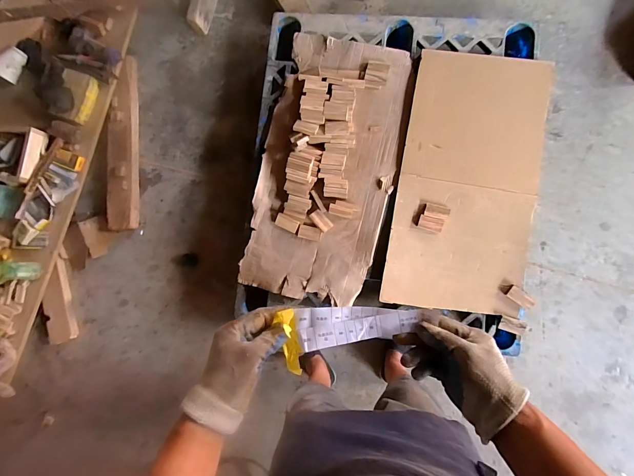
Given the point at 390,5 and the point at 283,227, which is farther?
the point at 390,5

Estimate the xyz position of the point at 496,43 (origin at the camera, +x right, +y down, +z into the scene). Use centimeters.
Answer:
(64.7, -69.8, 117.0)

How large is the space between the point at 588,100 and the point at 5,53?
2.19 meters

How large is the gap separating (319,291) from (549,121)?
1.08m

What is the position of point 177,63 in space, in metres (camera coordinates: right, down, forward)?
(-0.582, -0.726, 1.353)

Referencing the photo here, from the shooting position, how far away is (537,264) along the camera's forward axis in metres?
1.20

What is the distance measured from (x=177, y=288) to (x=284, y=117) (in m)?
0.81

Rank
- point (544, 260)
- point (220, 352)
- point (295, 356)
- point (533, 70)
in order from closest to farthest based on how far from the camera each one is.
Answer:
1. point (220, 352)
2. point (295, 356)
3. point (533, 70)
4. point (544, 260)

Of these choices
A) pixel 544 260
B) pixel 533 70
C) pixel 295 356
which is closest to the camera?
pixel 295 356

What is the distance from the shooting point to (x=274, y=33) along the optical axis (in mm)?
1203

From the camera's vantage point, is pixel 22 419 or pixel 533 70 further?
pixel 22 419

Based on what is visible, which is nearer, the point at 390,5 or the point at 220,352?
the point at 220,352

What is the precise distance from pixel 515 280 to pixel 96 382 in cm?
165.2

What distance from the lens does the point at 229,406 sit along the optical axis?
363mm

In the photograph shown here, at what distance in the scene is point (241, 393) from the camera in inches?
14.65

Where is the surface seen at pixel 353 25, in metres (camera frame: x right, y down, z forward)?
(0.133, -0.775, 1.186)

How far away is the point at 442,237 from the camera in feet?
3.66

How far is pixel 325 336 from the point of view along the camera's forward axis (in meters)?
0.43

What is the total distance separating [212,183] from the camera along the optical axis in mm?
1356

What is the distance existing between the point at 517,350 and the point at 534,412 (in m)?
0.88

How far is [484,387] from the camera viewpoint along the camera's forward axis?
0.35 metres

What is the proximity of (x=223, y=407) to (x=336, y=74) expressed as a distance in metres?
1.14

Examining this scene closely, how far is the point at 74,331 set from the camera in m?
1.36
